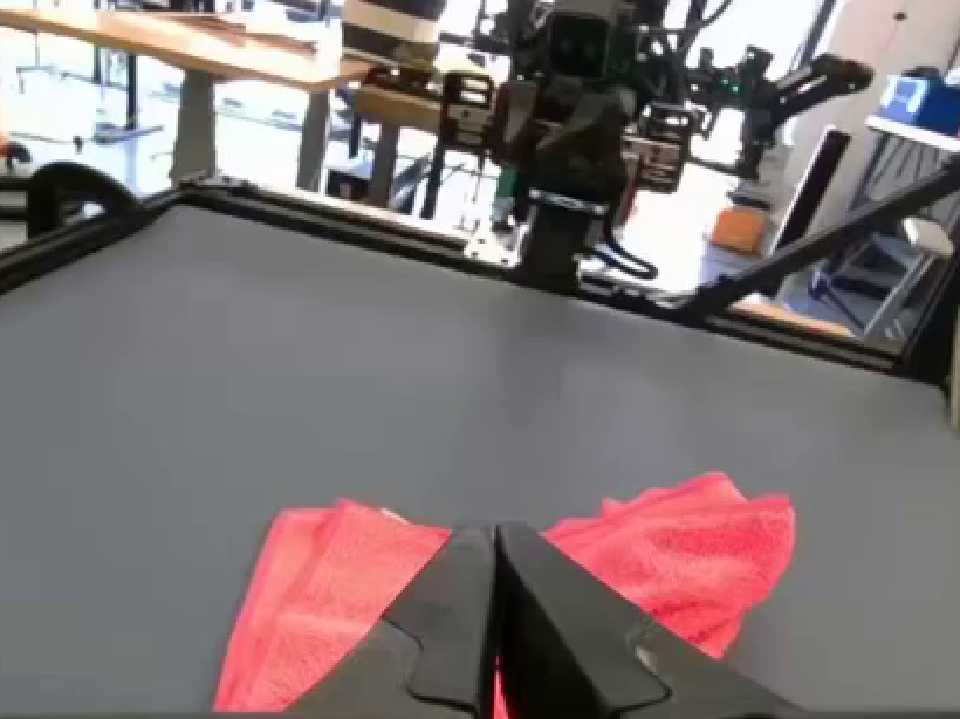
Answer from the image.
[request] Is the cloth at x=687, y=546 located at the right of the gripper, in this picture?
[reply] yes
[request] how much further does the gripper need to advance to be level with the cloth
[reply] approx. 18.1cm
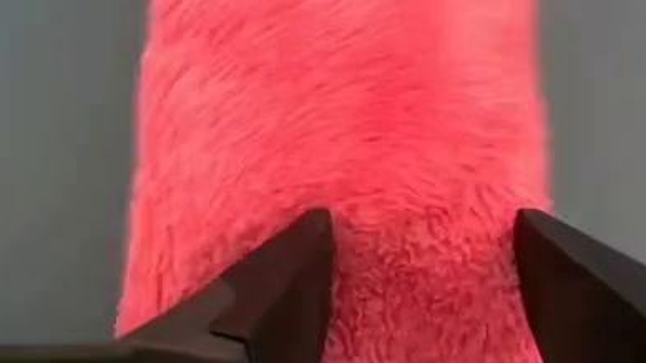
[request] Is the towel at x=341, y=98 located at the right of the gripper, in this picture?
[reply] no
[request] how much further does the gripper need to advance to be level with the towel
[reply] approx. 1.2cm
